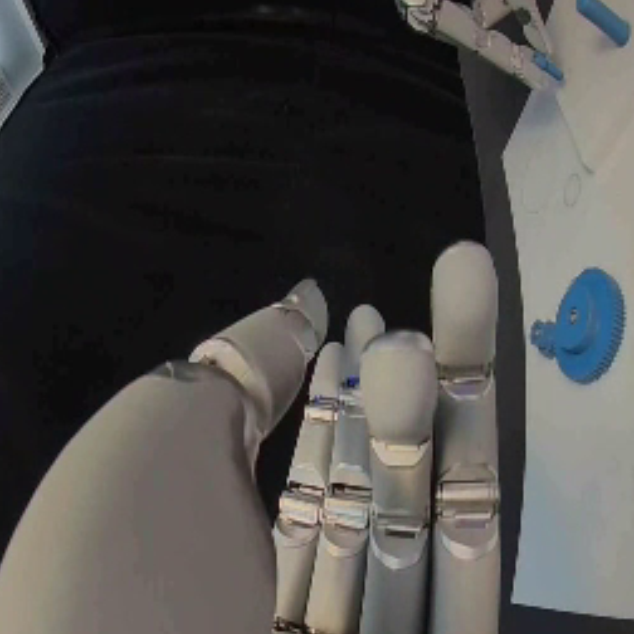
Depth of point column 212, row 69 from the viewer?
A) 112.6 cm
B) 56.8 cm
A)
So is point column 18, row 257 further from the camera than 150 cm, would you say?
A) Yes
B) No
B)
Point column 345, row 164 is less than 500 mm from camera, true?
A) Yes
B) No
B)
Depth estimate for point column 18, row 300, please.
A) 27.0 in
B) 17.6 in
A)
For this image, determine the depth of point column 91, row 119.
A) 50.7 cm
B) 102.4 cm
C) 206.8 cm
B)
